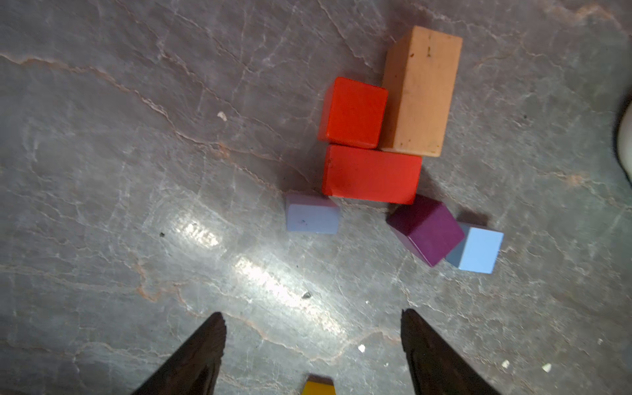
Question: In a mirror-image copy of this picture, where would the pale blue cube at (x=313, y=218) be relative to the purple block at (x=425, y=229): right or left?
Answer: right

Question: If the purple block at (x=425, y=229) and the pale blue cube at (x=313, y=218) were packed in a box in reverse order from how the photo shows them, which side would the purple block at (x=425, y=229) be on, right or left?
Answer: left

